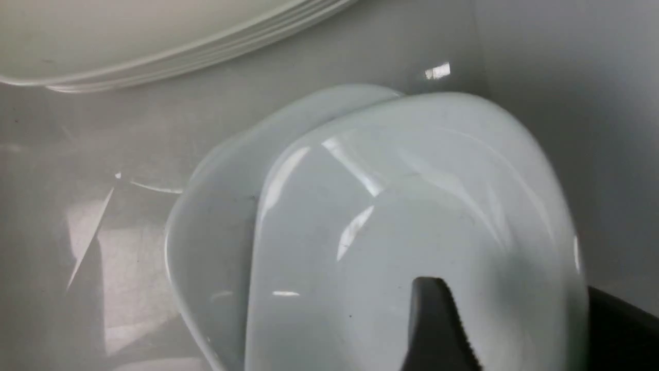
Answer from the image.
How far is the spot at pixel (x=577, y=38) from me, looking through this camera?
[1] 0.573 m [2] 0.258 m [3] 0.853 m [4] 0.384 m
[2] 0.258 m

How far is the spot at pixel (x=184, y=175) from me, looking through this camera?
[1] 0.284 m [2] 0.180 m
[1] 0.284 m

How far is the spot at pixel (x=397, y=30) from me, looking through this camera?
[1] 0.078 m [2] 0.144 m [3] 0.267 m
[3] 0.267 m

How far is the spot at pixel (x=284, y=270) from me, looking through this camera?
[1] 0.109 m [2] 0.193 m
[2] 0.193 m

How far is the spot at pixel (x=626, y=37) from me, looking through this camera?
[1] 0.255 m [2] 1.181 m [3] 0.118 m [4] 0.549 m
[1] 0.255 m

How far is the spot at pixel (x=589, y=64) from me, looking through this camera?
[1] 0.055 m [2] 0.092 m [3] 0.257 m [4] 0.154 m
[3] 0.257 m

